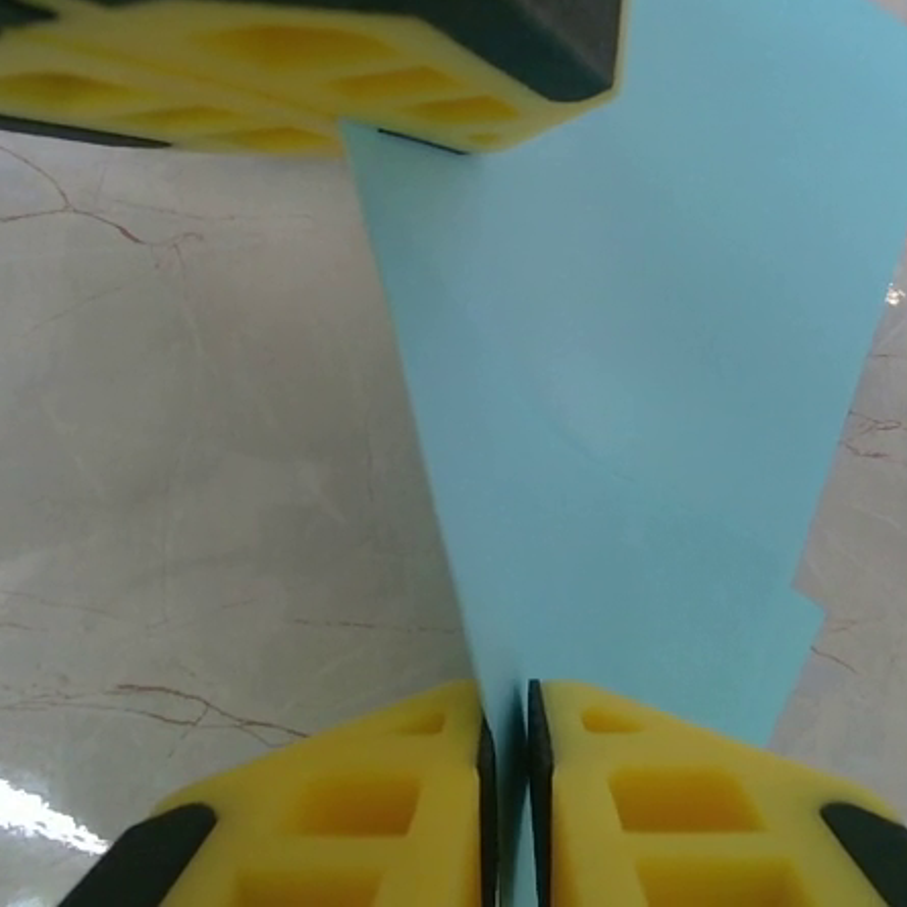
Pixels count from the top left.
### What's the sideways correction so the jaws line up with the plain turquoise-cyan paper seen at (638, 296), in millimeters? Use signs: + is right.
+21

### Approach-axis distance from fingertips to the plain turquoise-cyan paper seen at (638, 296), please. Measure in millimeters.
61

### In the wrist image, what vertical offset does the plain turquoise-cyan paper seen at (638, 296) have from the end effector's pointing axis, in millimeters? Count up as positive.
+32

